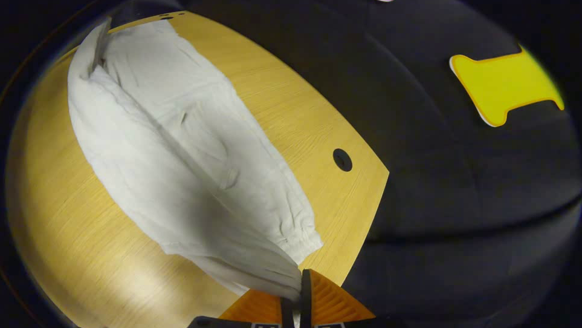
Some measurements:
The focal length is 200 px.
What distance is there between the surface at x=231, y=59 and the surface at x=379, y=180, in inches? about 20.3 in
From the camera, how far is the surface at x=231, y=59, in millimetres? about 389 mm
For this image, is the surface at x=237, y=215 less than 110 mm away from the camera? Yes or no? no
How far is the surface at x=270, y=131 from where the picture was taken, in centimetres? about 34.0 cm
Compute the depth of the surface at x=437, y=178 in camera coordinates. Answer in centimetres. about 37.9 cm
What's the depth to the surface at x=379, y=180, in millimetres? about 480 mm
